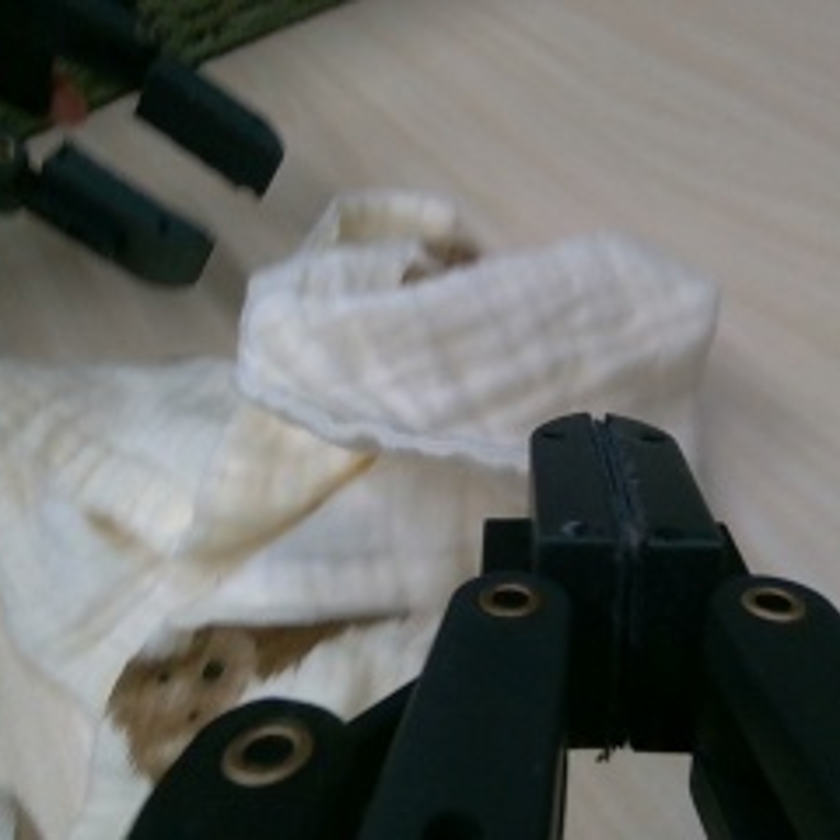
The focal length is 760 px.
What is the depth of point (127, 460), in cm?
22.0
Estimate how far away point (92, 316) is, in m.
0.261
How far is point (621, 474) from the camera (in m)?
0.088
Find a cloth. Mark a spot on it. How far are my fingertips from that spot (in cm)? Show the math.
Where the fingertips would meet: at (580, 464), depth ≈ 11.2 cm
Cloth: at (239, 502), depth ≈ 18.3 cm
Ahead = object depth - fingertip depth = 18.3 - 11.2 = 7.1 cm
Right of the fingertips ≈ -7.7 cm
Down from the fingertips ≈ 1.3 cm
Total distance = √(ahead² + right² + down²) = √(7.1² + (-7.7)² + 1.3²) = 10.6 cm
